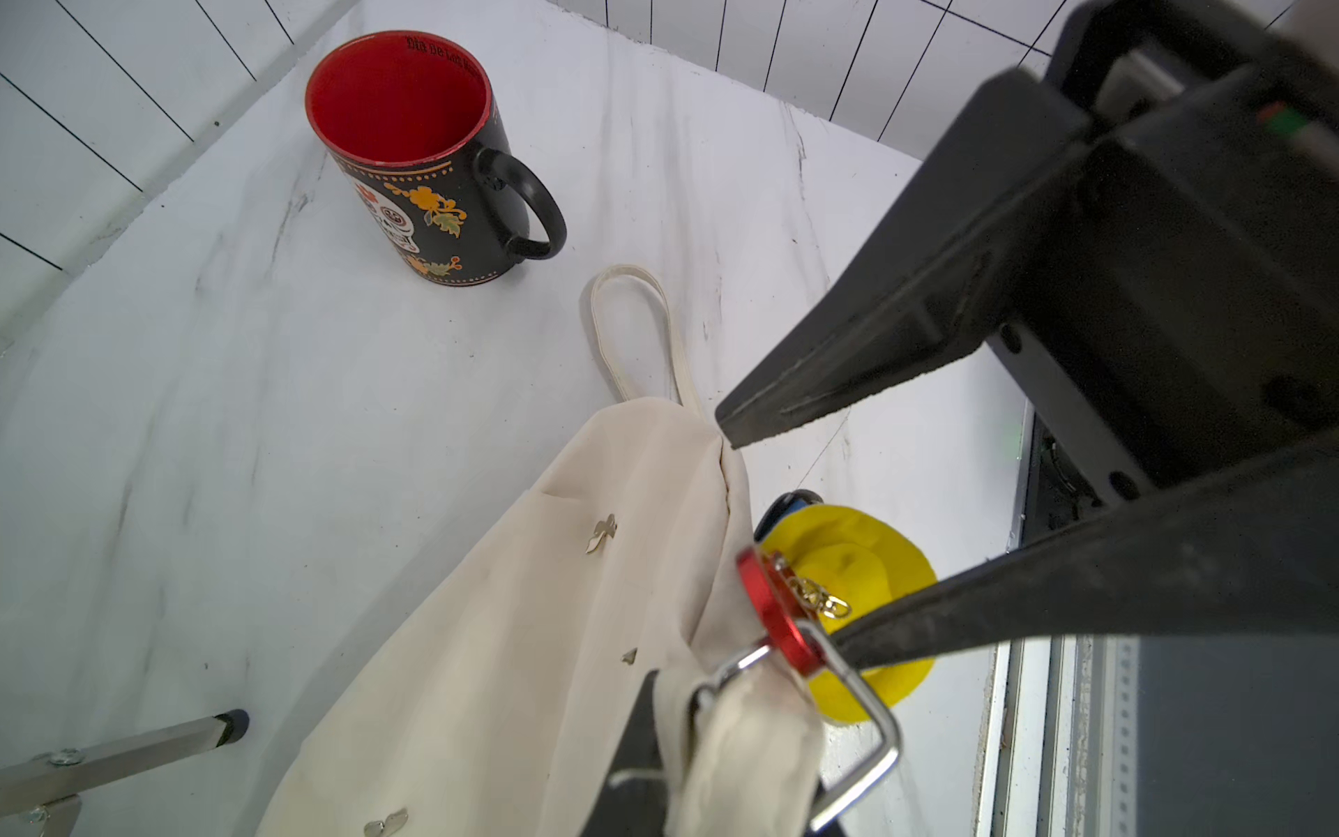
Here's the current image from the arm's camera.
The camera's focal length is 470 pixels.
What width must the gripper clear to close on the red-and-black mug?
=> approximately 0.092 meters
